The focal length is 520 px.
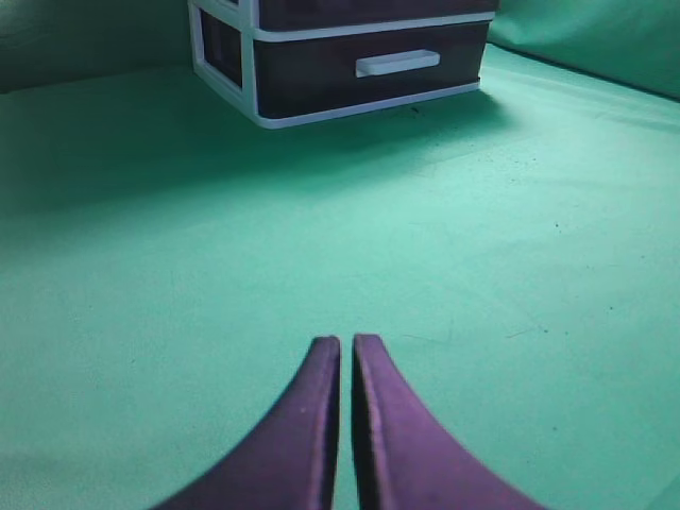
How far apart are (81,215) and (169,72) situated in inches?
14.21

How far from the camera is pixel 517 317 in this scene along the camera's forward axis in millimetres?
345

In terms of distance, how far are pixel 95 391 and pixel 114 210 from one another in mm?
183

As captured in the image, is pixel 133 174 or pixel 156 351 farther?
pixel 133 174

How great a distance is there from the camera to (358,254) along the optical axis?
0.392 m

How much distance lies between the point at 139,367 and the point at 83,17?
0.519m

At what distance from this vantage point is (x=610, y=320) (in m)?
0.349

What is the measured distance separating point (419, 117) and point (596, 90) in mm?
297

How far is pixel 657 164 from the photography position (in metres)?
0.557

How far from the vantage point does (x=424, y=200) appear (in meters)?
0.466

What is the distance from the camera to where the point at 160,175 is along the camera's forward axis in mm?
473

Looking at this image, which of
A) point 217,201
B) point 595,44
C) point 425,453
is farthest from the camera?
point 595,44

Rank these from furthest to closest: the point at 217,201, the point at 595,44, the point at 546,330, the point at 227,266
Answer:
the point at 595,44, the point at 217,201, the point at 227,266, the point at 546,330

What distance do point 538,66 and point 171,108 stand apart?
575mm

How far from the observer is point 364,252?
0.395 meters

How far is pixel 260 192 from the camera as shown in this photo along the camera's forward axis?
46.0 cm

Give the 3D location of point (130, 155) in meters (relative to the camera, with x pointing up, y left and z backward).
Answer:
(0.078, 0.199, -0.500)

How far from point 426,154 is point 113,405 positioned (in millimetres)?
386

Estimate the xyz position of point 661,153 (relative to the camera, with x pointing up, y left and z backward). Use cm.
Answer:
(9.2, -35.3, -58.0)

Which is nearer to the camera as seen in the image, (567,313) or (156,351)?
(156,351)

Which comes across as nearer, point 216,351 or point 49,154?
point 216,351

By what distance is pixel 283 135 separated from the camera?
56.4 cm

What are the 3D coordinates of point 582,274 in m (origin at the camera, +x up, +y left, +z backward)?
(-0.028, -0.180, -0.390)
